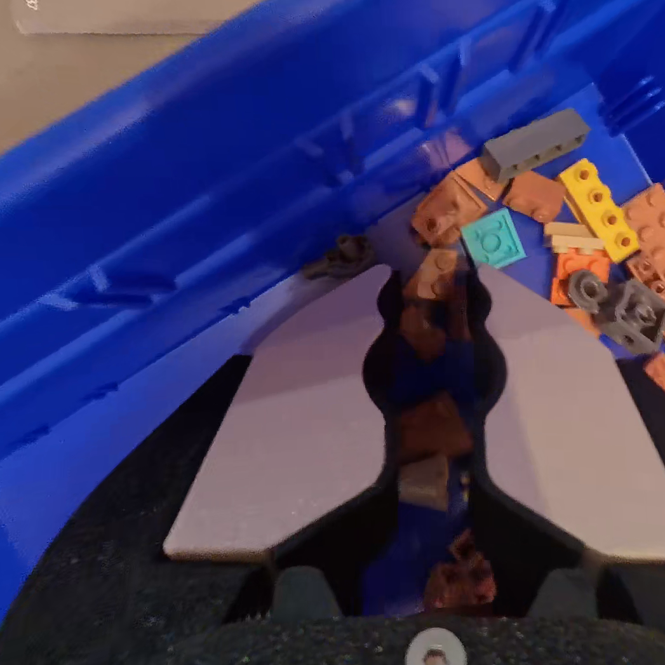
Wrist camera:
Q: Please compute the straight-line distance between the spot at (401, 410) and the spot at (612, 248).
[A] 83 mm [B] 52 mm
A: A
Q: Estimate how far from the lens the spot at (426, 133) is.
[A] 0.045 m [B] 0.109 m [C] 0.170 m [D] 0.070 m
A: B
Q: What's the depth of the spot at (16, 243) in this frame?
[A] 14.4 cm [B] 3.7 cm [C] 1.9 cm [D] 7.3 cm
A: D
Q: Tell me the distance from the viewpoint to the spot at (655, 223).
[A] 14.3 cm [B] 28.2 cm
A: A
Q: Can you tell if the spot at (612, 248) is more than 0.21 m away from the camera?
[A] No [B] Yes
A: A
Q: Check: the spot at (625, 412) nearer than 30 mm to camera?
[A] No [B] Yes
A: A
